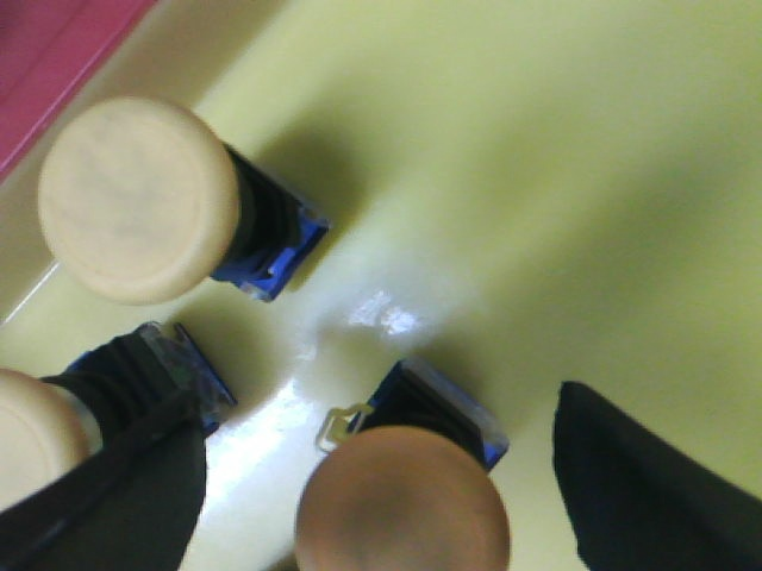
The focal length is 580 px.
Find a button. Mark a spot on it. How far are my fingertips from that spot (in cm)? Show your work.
Where the fingertips would meet: at (392, 433), depth ≈ 11.7 cm
Button: at (398, 500), depth ≈ 9.7 cm
Forward = object depth - fingertip depth = 9.7 - 11.7 = -2.0 cm
Right of the fingertips ≈ 0.0 cm
Down from the fingertips ≈ 0.5 cm
Straight-line distance = sqrt(forward^2 + right^2 + down^2) = sqrt((-2.0)^2 + 0.0^2 + 0.5^2) = 2.1 cm
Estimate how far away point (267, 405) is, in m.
0.18
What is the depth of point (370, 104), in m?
0.18
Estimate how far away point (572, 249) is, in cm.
16.9
